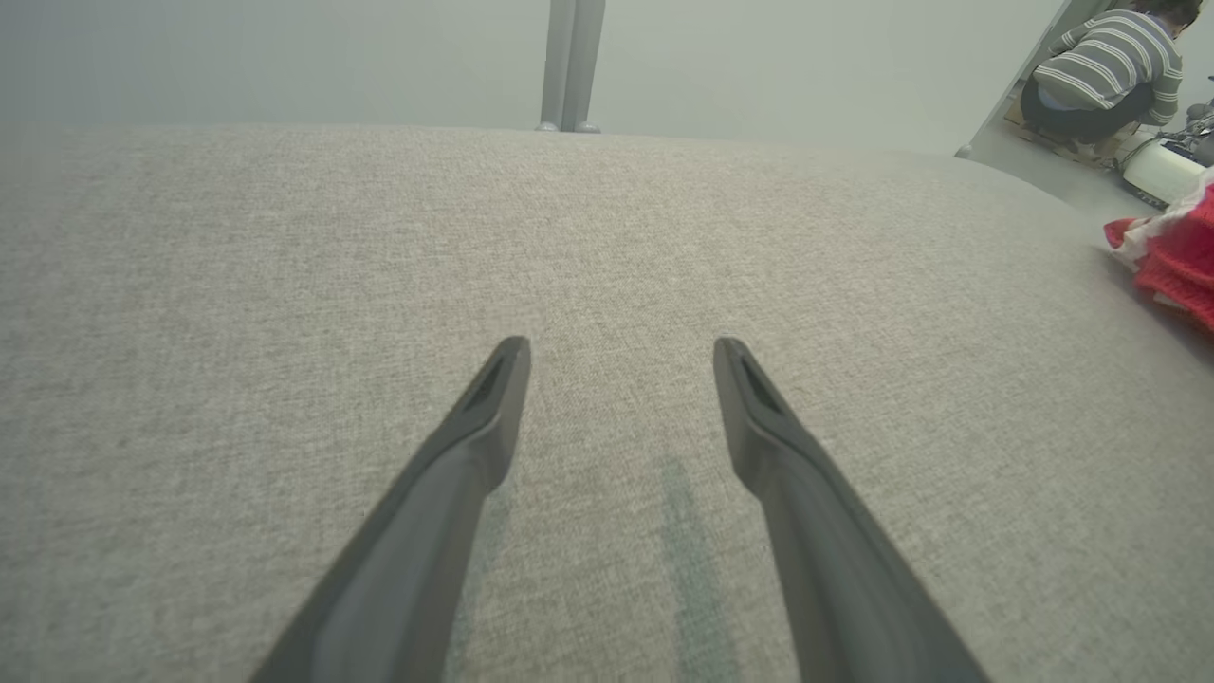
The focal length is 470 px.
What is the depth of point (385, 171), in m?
0.20
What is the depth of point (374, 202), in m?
0.18
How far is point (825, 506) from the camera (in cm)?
7.6
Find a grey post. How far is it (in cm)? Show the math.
Location: (578, 64)
Edge pixels: (544, 64), (595, 66)
Apparent size = √((595 - 544)² + (66 - 64)²) = 51 px
Actual size ≈ 6.0 cm
Distance = focal length × actual size / apparent size = 470 × 6.0 / 51 = 55.3 cm
